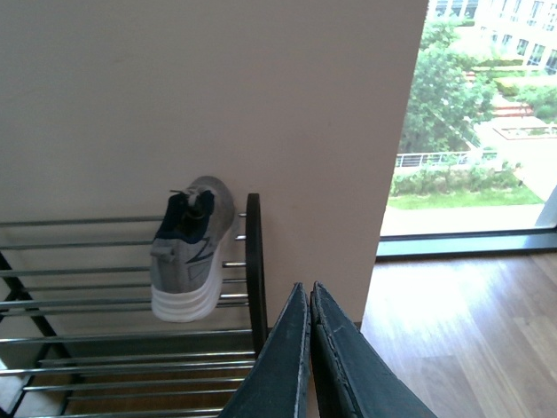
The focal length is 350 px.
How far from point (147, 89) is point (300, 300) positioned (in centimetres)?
49.3

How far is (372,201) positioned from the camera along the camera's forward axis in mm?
644

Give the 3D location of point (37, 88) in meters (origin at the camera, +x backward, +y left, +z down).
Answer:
(-0.488, 0.333, -0.167)

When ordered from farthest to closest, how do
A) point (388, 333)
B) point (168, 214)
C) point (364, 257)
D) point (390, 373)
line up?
1. point (388, 333)
2. point (364, 257)
3. point (168, 214)
4. point (390, 373)

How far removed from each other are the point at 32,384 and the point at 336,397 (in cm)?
97.1

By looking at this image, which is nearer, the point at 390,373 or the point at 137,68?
the point at 390,373

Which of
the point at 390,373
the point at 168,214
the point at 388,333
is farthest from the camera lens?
the point at 388,333

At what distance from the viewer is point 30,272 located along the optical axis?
0.66 m

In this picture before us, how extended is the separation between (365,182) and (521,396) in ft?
2.36

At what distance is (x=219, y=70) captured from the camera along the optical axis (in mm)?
493

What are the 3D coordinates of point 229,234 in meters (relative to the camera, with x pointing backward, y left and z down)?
(-0.534, 0.074, 0.039)

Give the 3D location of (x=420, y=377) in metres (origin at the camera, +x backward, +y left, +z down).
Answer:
(-0.895, -0.367, 0.434)

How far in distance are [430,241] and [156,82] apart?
3.789ft

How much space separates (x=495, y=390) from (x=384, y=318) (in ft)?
1.04

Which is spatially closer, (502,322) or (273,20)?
(273,20)

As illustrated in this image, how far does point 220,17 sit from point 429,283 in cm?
105.4

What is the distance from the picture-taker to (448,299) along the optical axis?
3.662 feet

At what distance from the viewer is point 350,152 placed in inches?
22.94

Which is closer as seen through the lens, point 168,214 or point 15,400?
point 168,214

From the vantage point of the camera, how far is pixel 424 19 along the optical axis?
1.546ft

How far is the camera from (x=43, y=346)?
0.79 metres

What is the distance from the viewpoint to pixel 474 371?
35.80 inches

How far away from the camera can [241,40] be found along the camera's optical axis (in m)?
0.47
